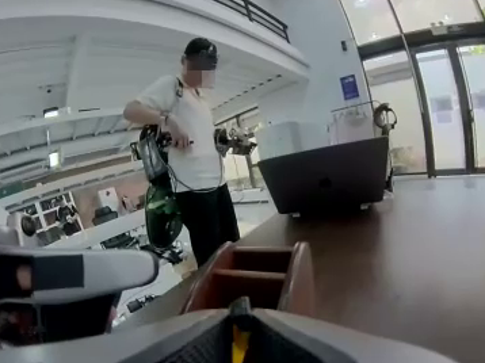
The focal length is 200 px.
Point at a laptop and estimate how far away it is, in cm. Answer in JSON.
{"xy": [339, 176], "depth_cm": 45.8}
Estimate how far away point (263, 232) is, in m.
0.589
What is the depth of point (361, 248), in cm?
37.5
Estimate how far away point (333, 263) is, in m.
0.355
